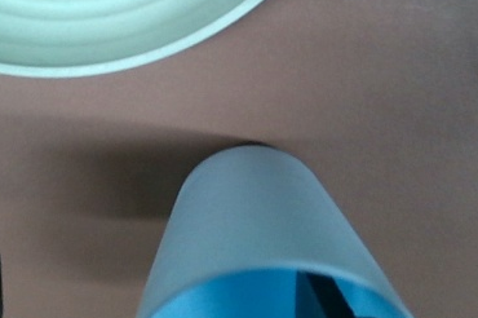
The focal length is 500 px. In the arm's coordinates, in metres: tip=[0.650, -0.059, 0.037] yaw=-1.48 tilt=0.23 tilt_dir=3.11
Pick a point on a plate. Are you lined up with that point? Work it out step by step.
Plate: at (87, 25)
Going straight down, the gripper lands at: (149, 284)
Error right in the image ≈ -0.020 m
Error up in the image ≈ 0.081 m
Image right, in the arm's axes = (cos(yaw), sin(yaw)) = (cos(-1.48), sin(-1.48)) = (0.091, -0.996)
Image up, in the arm's axes = (-sin(yaw), cos(yaw)) = (0.996, 0.091)
Move = error right * image right + error up * image up = -0.020 * (0.091, -0.996) + 0.081 * (0.996, 0.091) = (0.079, 0.027) m
Goal = tip + move = (0.650, -0.059) + (0.079, 0.027) = (0.729, -0.032) m
Distance to move = sqrt(0.079^2 + 0.027^2) = 0.083 m
Lined up (within 0.02 m)? 0.083 >= 0.02, so no
